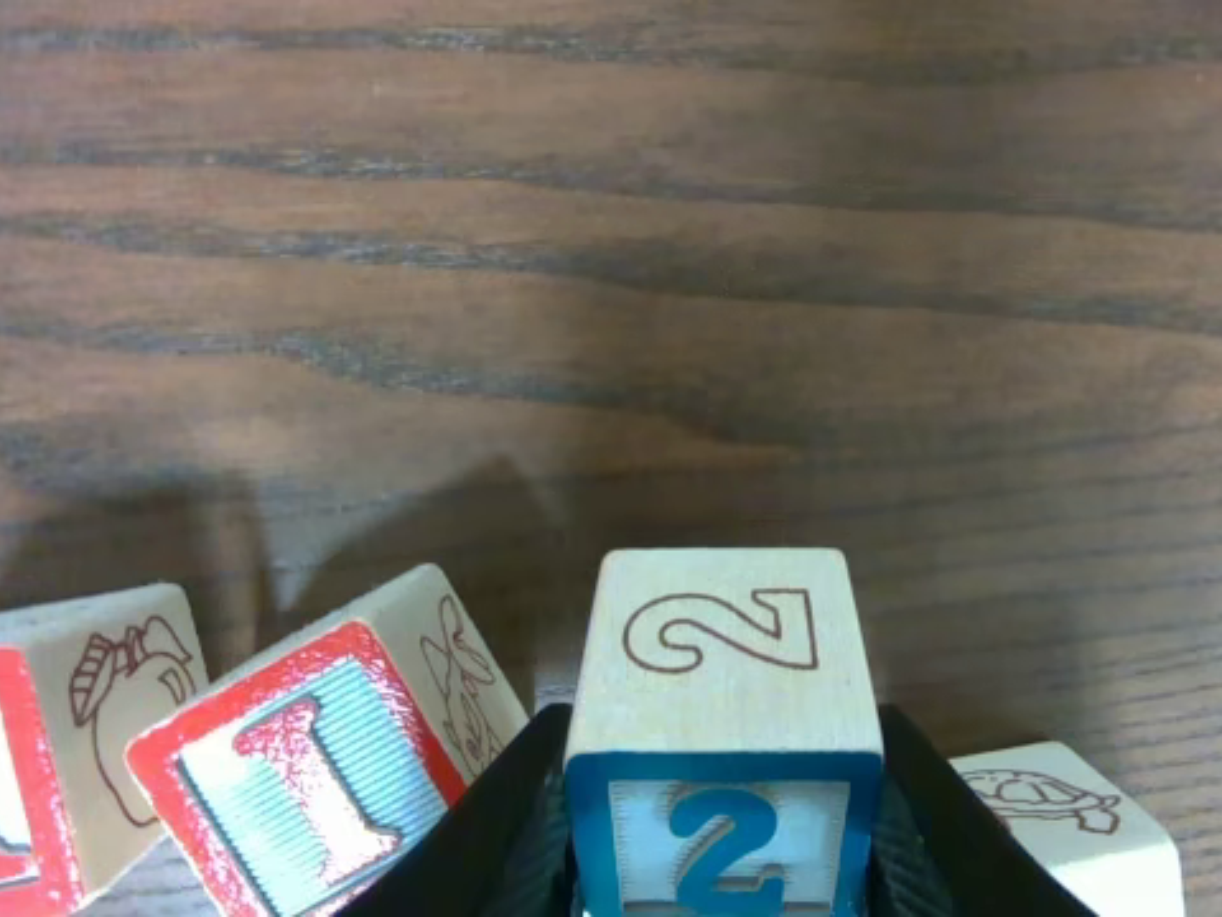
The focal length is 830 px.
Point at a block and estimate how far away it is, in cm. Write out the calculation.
Position in the image: (721, 739)
Edges: (568, 733), (879, 733)
Size in the image = 879 - 568 = 311 px
Real size ≈ 2.9 cm
Distance = focal length · real size / size in the image = 830 · 2.9 / 311 = 7.7 cm
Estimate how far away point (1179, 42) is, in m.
0.121
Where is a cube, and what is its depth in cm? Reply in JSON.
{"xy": [304, 773], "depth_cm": 8.7}
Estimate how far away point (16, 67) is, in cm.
10.9
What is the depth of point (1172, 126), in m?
0.122
